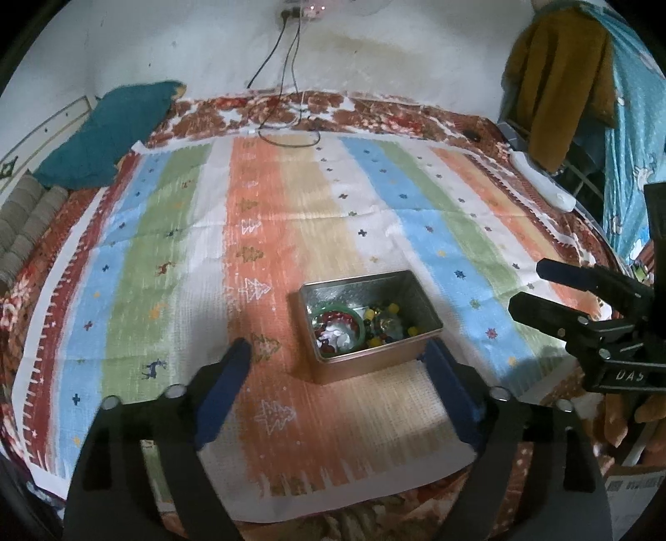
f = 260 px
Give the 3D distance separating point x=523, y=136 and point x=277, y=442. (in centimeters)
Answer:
158.9 cm
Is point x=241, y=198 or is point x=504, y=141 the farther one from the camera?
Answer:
Point x=504, y=141
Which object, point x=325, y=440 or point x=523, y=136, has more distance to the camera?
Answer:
Point x=523, y=136
